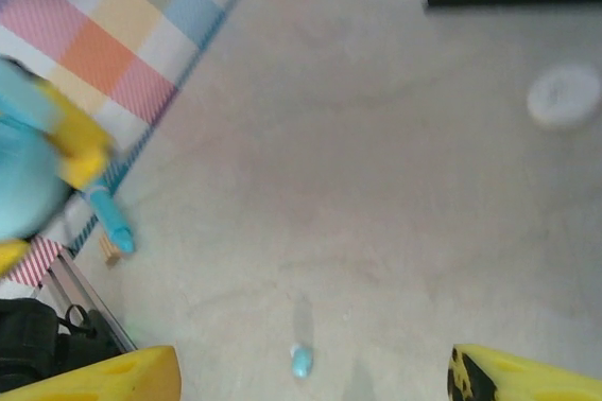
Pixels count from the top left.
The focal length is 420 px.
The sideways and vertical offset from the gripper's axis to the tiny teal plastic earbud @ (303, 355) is 5 mm left and 187 mm down.
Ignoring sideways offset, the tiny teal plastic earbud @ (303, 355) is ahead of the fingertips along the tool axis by 187 mm.
